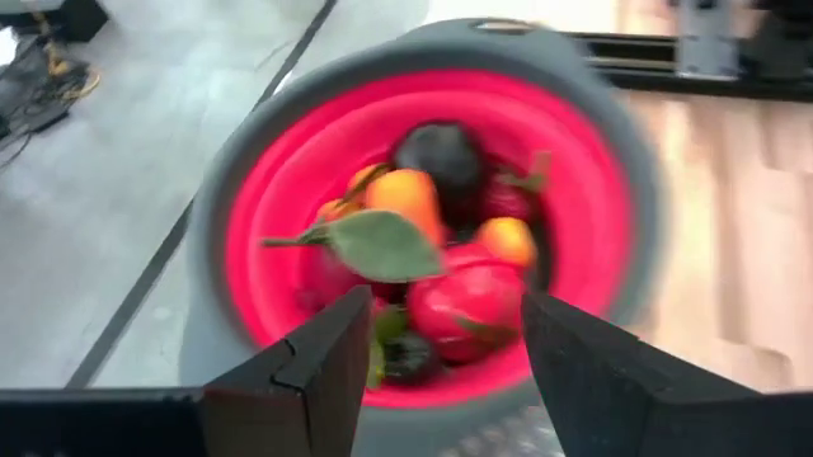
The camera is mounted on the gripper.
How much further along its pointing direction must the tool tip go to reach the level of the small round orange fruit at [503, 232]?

9.4 cm

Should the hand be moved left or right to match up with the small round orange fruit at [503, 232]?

right

